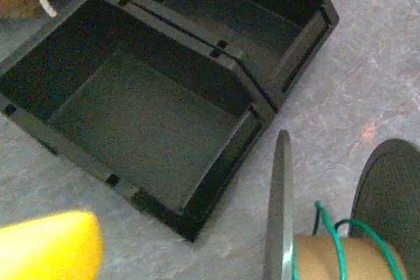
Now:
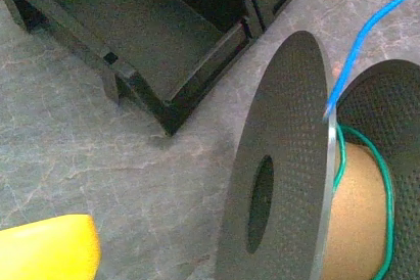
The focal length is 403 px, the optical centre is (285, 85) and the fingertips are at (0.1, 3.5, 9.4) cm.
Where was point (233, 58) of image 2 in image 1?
[248, 145]
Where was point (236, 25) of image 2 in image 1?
[244, 113]
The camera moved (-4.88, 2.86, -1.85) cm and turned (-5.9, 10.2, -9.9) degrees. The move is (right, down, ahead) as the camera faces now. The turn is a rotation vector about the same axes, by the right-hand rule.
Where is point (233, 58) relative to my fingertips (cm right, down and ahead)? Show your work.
Match in image 1: (248, 145)
Lens distortion: small
With the camera's turn undone = (248, 145) rotated by (5.9, -10.2, 9.9) degrees = (168, 91)
Parallax in x = 168 − 233 = -65 px
Pixels from centre = 168 − 285 = -117 px
Depth = (focal length × move right − pixels from centre × move ahead) / parallax = (403 × (-4.88) − (-117) × (-1.85)) / (-65) = (-1966.64 − 216.45) / (-65) = -2183.09 / (-65) = 33.6 cm
Right of the camera = (x − centre x) × depth / focal length = (233 − 285) × 33.6 / 403 = -4.3 cm
Down from the camera = (y − centre y) × depth / focal length = (58 − 85) × 33.6 / 403 = -2.3 cm
Offset = (right, down, depth) − fingertips = (-4.3, -2.3, 33.6) − (0.1, 3.5, 9.4) = (-4.4, -5.8, 24.2) cm
Between the fingers? no
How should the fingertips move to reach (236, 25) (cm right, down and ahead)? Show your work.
Match in image 1: (244, 113)
Lens distortion: small
With the camera's turn undone = (244, 113) rotated by (5.9, -10.2, 9.9) degrees = (169, 58)
Parallax in x = 169 − 236 = -67 px
Pixels from centre = 169 − 285 = -116 px
Depth = (focal length × move right − pixels from centre × move ahead) / parallax = (403 × (-4.88) − (-116) × (-1.85)) / (-67) = (-1966.64 − 214.6) / (-67) = -2181.24 / (-67) = 32.6 cm
Right of the camera = (x − centre x) × depth / focal length = (236 − 285) × 32.6 / 403 = -4.0 cm
Down from the camera = (y − centre y) × depth / focal length = (25 − 85) × 32.6 / 403 = -4.9 cm
Offset = (right, down, depth) − fingertips = (-4.0, -4.9, 32.6) − (0.1, 3.5, 9.4) = (-4.1, -8.4, 23.2) cm
Between the fingers? no
